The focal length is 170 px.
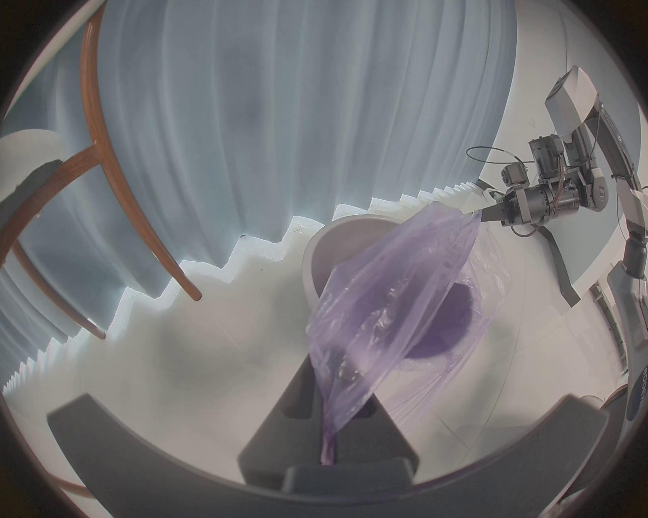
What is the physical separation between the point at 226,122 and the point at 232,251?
0.353m

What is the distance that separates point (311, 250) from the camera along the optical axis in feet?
0.735

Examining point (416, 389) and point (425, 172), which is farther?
point (425, 172)

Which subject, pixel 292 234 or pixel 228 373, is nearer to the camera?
pixel 228 373

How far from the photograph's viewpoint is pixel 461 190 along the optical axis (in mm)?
1278

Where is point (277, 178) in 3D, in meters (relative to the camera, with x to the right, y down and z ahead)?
(-0.113, -0.201, 0.400)

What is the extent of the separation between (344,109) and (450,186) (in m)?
1.308

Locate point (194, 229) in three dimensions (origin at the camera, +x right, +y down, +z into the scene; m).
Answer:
(-0.316, -0.077, 0.368)

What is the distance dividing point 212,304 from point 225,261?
129 mm

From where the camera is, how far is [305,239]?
633 mm

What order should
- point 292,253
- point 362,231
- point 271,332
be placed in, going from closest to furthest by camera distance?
point 362,231 < point 271,332 < point 292,253

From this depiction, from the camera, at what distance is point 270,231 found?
1.666 feet

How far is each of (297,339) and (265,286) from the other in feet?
0.576

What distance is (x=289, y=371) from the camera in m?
0.332

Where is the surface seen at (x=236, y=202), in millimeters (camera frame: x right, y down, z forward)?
(-251, -166, 458)

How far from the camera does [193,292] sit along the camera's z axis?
0.396m

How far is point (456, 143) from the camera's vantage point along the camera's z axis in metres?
0.800

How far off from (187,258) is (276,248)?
0.297 m

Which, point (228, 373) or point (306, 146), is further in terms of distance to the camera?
point (306, 146)

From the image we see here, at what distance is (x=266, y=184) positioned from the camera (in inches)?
15.65

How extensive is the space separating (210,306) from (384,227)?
0.462 meters

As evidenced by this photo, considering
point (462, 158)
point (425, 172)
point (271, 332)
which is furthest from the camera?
point (462, 158)

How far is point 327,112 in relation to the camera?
366mm
